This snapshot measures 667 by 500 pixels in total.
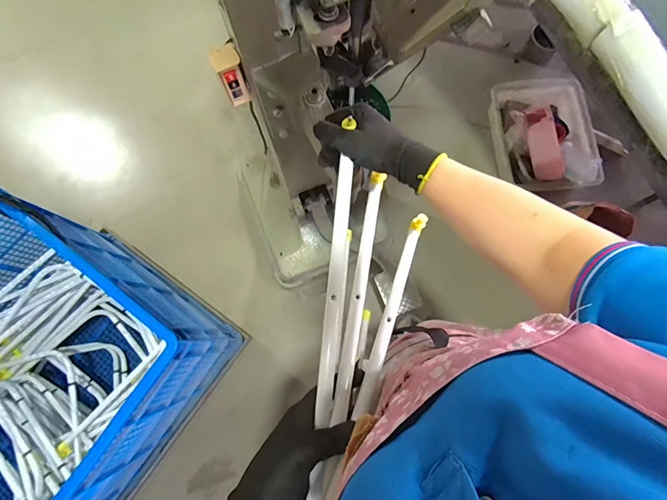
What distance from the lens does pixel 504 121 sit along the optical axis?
1.573 metres

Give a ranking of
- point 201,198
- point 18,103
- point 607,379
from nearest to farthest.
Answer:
point 607,379 < point 201,198 < point 18,103

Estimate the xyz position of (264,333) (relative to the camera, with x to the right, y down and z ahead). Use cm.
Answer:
(-27.0, 32.6, 141.3)

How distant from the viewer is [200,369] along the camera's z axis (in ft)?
3.486

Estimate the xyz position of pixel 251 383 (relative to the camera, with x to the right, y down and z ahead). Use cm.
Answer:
(-31.5, 51.3, 138.6)

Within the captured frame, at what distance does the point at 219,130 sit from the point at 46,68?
0.948 metres

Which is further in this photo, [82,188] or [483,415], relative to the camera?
[82,188]

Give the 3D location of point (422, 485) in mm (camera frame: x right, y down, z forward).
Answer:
(48, 127, 195)

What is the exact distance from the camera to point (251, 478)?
0.332m

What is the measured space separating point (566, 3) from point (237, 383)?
1.441 meters

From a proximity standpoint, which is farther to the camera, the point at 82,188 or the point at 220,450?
the point at 82,188

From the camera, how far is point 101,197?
1.630 metres

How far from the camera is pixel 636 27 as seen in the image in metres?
0.654

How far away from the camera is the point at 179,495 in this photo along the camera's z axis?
1.325 m

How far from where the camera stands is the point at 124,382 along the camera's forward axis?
1197mm

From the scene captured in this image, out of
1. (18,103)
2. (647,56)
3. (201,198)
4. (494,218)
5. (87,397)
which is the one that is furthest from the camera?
(18,103)

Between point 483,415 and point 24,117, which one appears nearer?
point 483,415

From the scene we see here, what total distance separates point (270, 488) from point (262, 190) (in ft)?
3.882

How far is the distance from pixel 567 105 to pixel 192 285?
5.927 feet

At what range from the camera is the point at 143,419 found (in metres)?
0.848

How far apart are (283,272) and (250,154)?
1.719 ft

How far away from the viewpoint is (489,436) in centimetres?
19.0

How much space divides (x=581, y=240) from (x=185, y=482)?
150.4 cm
